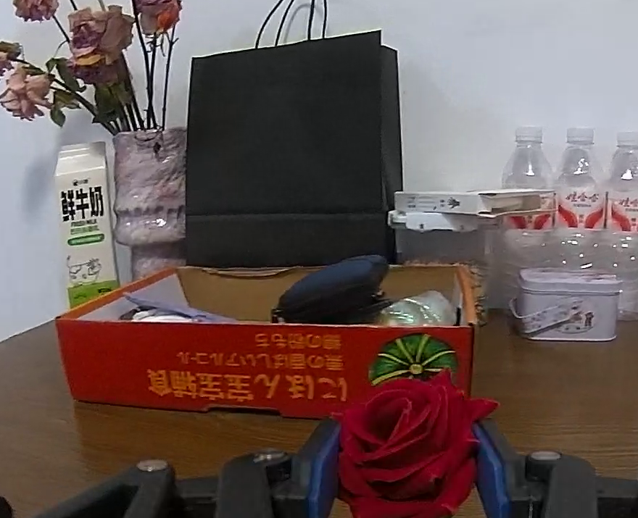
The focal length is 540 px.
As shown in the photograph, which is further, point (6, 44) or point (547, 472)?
point (6, 44)

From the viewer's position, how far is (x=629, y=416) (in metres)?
0.326

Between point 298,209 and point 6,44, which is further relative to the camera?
point 6,44

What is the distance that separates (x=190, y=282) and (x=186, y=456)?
1.027 ft

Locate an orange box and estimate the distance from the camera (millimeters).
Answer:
(269,369), 364 millimeters

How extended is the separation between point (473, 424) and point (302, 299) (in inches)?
9.75

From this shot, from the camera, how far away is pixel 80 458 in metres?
0.319

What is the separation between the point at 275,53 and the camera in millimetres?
591

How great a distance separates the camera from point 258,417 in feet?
1.228

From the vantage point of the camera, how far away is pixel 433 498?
0.372 feet

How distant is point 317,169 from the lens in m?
0.588

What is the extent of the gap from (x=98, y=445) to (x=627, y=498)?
1.135 feet

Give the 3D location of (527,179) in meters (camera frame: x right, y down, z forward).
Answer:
(0.236, -0.095, 0.582)

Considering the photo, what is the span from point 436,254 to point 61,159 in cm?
50.2

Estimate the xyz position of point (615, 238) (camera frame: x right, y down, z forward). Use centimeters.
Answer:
(33.3, -2.8, 54.4)

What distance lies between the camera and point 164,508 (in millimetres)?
79

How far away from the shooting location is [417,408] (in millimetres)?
127
